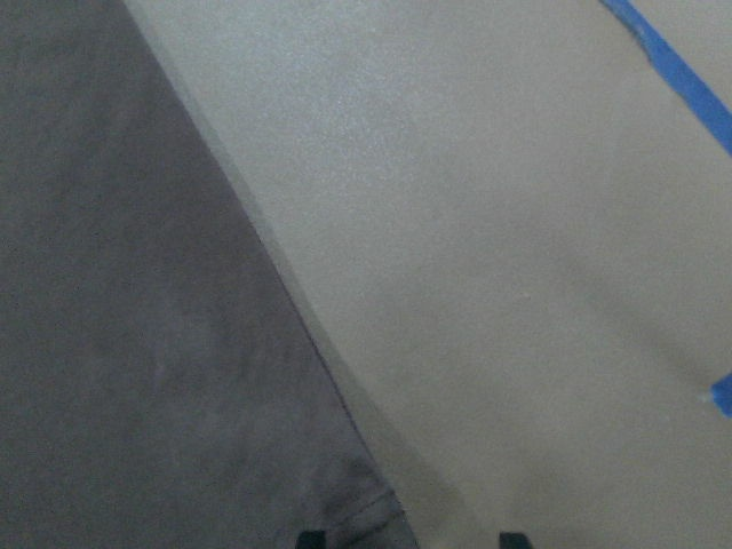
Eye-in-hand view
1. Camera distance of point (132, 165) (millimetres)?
196mm
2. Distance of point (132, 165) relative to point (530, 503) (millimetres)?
177mm
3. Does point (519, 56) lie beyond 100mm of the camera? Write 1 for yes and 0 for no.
1
